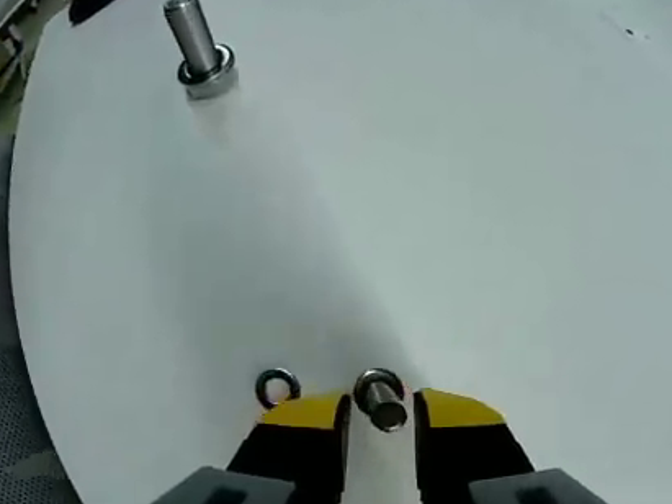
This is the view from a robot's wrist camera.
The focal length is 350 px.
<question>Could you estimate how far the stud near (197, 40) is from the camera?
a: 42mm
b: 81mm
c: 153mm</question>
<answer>c</answer>
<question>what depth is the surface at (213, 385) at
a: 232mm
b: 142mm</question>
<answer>b</answer>
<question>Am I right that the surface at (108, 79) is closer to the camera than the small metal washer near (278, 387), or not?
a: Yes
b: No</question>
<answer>b</answer>
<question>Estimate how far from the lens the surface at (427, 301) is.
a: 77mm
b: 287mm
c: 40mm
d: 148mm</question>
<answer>d</answer>
